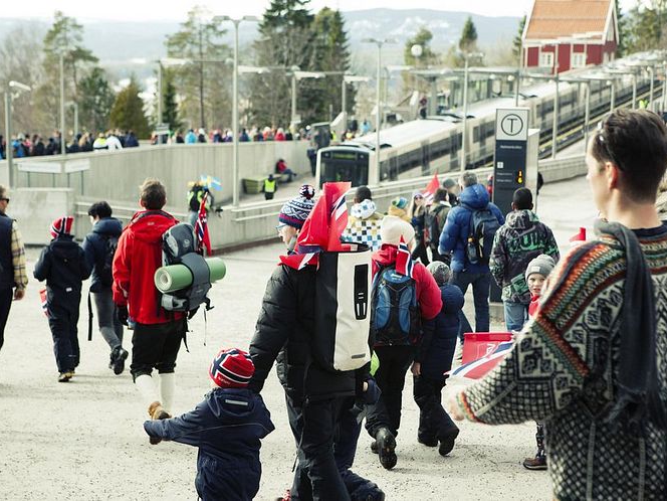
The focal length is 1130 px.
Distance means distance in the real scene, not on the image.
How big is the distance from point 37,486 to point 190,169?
1419 inches

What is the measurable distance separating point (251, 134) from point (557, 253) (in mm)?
44631

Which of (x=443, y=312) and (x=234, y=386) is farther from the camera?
(x=443, y=312)

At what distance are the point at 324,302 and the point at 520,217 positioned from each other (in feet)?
15.6

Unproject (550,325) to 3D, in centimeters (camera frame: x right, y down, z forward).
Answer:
(59, 20, 309)

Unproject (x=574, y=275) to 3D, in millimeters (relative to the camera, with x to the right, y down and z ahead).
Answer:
(656, 67, 3088)

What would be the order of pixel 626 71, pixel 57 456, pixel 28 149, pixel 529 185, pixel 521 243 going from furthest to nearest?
1. pixel 626 71
2. pixel 28 149
3. pixel 529 185
4. pixel 521 243
5. pixel 57 456

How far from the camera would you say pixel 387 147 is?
130 feet

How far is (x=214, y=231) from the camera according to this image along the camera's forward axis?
22281 millimetres

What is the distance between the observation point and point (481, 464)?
27.1 feet

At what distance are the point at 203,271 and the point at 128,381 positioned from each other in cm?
267

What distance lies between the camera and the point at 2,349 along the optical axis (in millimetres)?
12100

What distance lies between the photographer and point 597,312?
306cm

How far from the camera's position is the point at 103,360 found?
11687mm

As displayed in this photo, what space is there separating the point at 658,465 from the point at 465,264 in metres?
9.12

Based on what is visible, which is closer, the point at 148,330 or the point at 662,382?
the point at 662,382

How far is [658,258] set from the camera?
317 cm

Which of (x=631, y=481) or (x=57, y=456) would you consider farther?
(x=57, y=456)

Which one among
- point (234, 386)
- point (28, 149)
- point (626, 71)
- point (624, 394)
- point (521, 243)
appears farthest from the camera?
point (626, 71)

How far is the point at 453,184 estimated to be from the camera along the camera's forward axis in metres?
16.7

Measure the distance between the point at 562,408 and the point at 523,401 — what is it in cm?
11

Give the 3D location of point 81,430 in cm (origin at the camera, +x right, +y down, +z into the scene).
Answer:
(-199, 142, 900)

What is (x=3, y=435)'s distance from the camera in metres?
8.81
